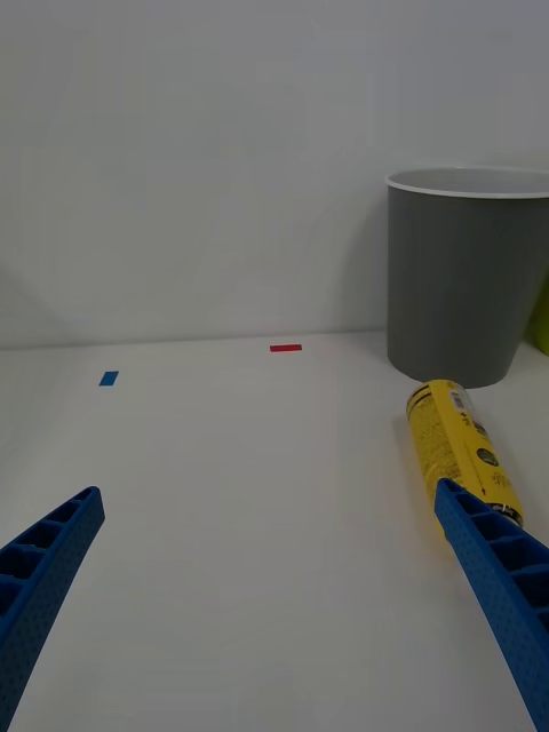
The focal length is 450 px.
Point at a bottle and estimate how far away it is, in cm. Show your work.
Pixel: (464, 445)
Edge pixels: (423, 478), (492, 446)
Size in pixels = √((492 − 423)² + (478 − 446)²) = 76 px
Actual size ≈ 6.1 cm
Distance = focal length × actual size ÷ size in pixels = 450 × 6.1 ÷ 76 = 36.1 cm
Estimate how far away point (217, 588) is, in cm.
33.1
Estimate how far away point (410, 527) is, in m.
0.37
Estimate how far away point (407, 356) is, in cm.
56.5
